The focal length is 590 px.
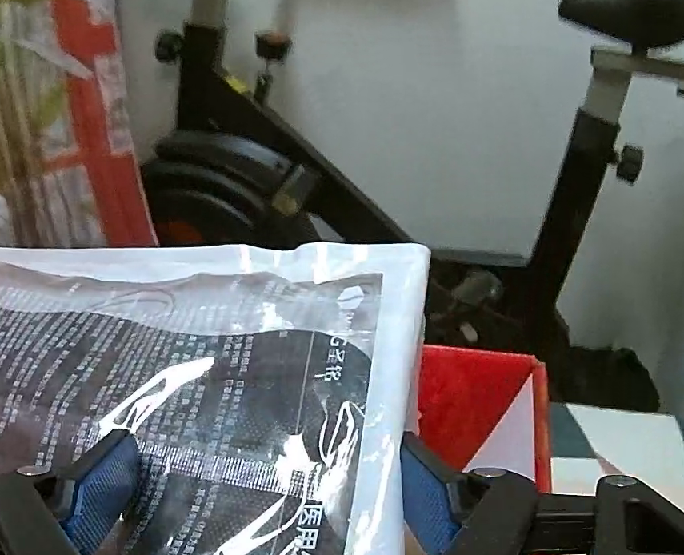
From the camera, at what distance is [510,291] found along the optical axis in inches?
34.50

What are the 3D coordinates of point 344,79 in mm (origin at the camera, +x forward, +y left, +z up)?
(1101, -11, 377)

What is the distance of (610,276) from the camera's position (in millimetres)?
1116

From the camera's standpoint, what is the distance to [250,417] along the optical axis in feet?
0.498

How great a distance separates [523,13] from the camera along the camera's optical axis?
0.948 m

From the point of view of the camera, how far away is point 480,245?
116.0cm

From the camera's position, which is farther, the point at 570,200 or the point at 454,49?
the point at 454,49

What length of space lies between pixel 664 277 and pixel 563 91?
0.417 m

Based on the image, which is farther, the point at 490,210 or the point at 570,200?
the point at 490,210

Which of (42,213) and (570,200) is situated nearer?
(42,213)

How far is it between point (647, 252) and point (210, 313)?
3.606 ft

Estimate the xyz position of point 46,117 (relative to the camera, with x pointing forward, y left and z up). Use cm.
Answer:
(66.9, 36.5, 20.6)

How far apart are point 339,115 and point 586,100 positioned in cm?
52.6

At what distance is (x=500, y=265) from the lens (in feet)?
2.845

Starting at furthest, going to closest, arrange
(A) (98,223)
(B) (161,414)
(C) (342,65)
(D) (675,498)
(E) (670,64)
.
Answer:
1. (C) (342,65)
2. (A) (98,223)
3. (E) (670,64)
4. (D) (675,498)
5. (B) (161,414)

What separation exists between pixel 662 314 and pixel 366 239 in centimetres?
66.6

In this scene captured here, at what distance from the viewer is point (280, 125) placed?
88.8 cm

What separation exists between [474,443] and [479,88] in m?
0.848

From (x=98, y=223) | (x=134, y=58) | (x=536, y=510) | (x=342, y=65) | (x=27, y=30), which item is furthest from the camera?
(x=342, y=65)

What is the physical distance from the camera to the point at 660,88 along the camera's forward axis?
36.72 inches

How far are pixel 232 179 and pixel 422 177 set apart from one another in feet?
1.292

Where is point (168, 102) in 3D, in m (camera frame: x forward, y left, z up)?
(0.957, 0.288, 0.300)

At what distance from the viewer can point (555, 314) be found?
35.53 inches
